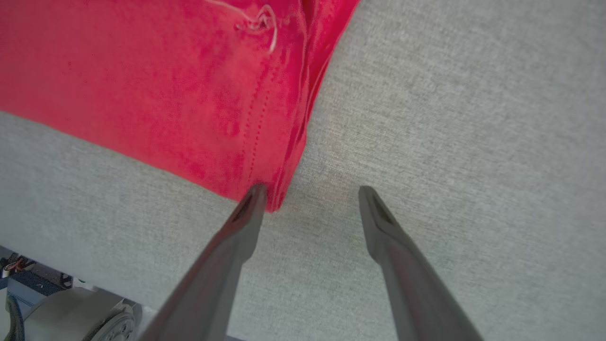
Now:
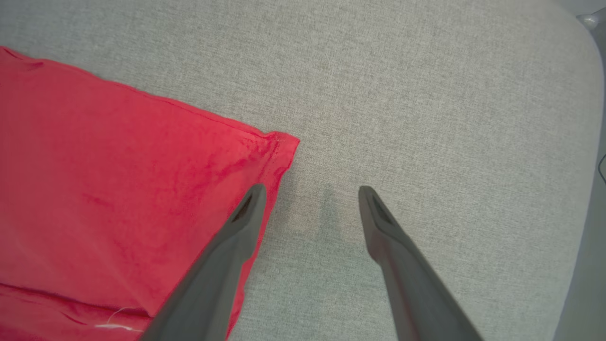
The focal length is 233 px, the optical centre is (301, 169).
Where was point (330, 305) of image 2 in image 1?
[502, 161]
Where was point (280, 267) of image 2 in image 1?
[439, 83]
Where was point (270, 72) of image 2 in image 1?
out of view
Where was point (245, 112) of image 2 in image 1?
out of view
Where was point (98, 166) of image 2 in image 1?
out of view
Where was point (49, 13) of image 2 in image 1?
out of view
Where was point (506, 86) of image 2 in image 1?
out of view
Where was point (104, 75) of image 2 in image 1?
out of view
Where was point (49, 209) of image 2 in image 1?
out of view
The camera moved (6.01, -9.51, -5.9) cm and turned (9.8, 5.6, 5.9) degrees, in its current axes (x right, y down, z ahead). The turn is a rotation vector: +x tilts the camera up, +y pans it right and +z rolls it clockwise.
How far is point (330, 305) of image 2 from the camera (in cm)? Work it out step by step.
Match in image 1: (502, 161)
Lens distortion: small
With the camera's turn undone = (502, 161) rotated by (-9.8, -5.6, -5.9) degrees = (466, 182)
Shift in x = 466 - 330 = 136 px
Pixels from centre = 466 - 301 = 165 px
Depth = (focal length · move right - pixels from centre · move ahead) / shift = (233 · 6.01 - 165 · (-5.9)) / 136 = (1400.33 - (-973.5)) / 136 = 2373.83 / 136 = 17.5 cm
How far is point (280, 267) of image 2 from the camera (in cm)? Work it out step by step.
Match in image 1: (439, 83)
Lens distortion: small
With the camera's turn undone = (439, 83) rotated by (-9.8, -5.6, -5.9) degrees = (398, 118)
Shift in y = 118 - 267 = -149 px
Pixels from centre = 118 - 169 = -51 px
Depth = (focal length · move down - pixels from centre · move ahead) / shift = (233 · (-9.51) - (-51) · (-5.9)) / (-149) = (-2215.83 - 300.9) / (-149) = -2516.73 / (-149) = 16.9 cm
